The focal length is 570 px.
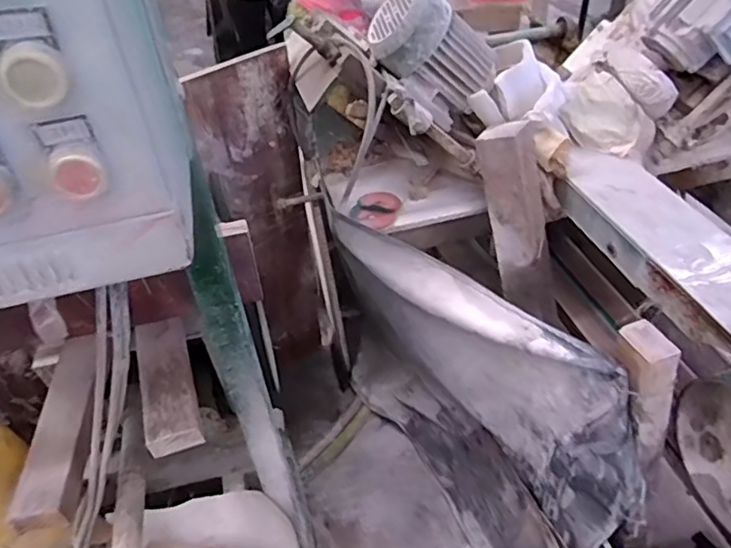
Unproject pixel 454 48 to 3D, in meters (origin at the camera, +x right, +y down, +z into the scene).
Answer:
(0.158, -0.403, 1.025)

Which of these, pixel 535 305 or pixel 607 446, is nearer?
pixel 607 446

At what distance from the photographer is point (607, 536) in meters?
1.01

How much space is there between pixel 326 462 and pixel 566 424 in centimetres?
70.0

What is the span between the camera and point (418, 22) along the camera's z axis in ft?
3.12

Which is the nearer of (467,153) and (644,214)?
(644,214)

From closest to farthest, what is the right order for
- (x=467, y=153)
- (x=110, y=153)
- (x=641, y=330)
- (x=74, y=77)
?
(x=74, y=77)
(x=110, y=153)
(x=641, y=330)
(x=467, y=153)

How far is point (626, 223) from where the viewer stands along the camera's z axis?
3.207 feet

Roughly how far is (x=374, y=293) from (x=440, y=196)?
0.822 feet

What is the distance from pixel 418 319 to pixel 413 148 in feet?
1.14

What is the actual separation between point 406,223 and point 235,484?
1.972 ft

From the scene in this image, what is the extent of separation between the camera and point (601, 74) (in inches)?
46.13

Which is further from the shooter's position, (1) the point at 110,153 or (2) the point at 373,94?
(2) the point at 373,94

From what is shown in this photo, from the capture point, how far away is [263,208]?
1.33m

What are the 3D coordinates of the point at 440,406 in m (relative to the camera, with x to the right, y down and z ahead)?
(0.189, 0.335, 1.431)

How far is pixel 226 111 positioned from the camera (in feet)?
3.71

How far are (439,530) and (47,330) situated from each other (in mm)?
1054

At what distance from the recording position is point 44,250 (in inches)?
13.95

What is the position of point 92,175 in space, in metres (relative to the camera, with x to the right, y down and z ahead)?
(-0.153, -0.055, 0.316)

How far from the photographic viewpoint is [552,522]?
1.13 meters

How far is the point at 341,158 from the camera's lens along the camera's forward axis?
1270 mm

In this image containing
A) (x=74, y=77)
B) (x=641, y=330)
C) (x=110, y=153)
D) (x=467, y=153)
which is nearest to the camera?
(x=74, y=77)

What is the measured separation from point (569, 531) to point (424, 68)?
0.91 meters
